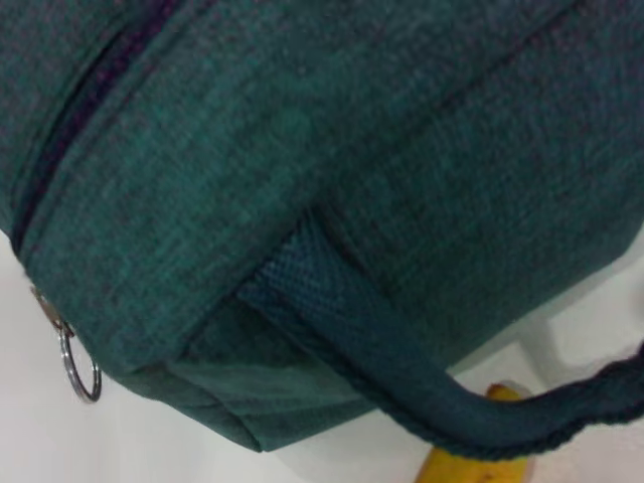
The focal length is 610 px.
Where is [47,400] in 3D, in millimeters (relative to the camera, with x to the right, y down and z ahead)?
(-143, 80, 314)

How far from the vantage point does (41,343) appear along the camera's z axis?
1.075ft

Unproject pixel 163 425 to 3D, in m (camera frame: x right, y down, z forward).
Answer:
(-0.079, 0.087, 0.294)

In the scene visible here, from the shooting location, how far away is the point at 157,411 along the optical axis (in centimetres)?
29.7

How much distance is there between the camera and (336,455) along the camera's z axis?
0.27 m

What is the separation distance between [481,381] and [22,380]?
234mm

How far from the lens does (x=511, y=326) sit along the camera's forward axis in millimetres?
272

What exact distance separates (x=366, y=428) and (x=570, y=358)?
0.304ft

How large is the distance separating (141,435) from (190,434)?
2.5cm

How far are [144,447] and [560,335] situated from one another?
7.81 inches

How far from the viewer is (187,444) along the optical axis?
0.29 m

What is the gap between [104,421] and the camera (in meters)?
0.30

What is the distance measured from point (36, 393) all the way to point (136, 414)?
6.0cm

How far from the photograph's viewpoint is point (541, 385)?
26.3 cm

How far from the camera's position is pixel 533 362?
26.6 centimetres

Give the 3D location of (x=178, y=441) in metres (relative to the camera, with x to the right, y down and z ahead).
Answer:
(-0.071, 0.093, 0.289)

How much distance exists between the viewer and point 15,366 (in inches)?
12.84

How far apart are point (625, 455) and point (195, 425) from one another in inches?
7.34
